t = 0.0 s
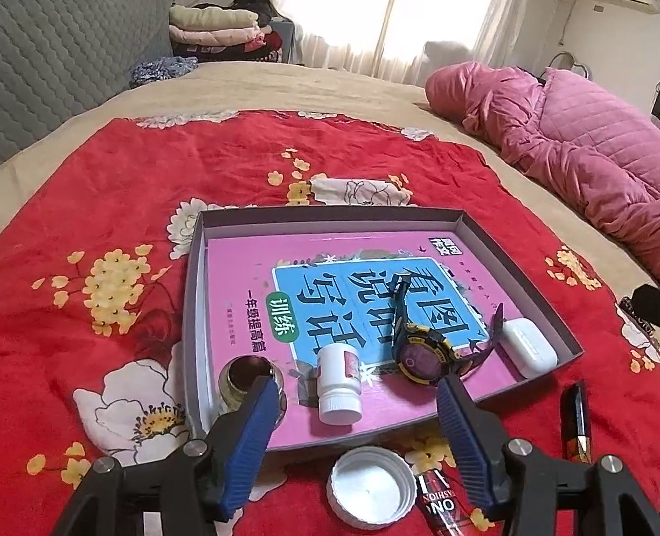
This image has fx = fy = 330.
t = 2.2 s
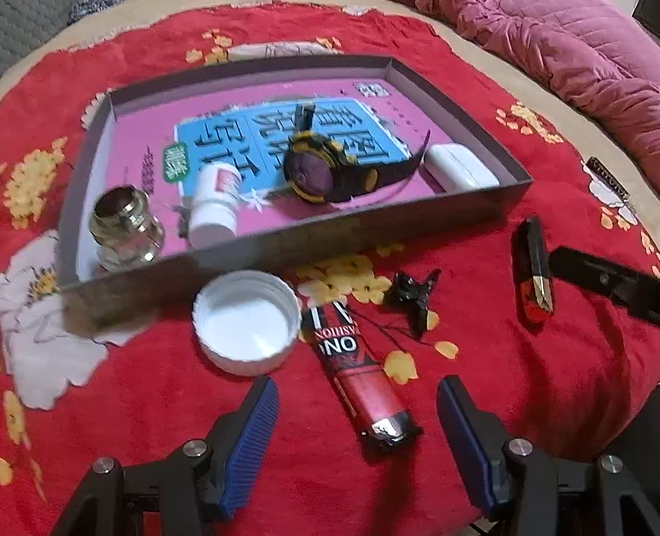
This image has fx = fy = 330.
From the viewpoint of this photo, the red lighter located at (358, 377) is 13.8 centimeters away.
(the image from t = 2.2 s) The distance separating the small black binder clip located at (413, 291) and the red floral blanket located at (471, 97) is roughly 34.8 centimeters.
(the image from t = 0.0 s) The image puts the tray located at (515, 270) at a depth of 30.5 centimeters.
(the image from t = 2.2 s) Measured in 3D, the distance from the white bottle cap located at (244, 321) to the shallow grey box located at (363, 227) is 7.7 centimeters.
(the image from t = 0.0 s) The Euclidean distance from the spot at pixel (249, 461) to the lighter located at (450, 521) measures 14.0 centimeters.
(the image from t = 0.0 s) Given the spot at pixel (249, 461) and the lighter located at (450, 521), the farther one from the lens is the lighter located at (450, 521).
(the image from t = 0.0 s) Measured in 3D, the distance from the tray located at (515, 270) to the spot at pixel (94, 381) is 38.1 centimeters.
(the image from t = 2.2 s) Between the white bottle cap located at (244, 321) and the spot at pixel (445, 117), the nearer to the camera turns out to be the white bottle cap located at (244, 321).
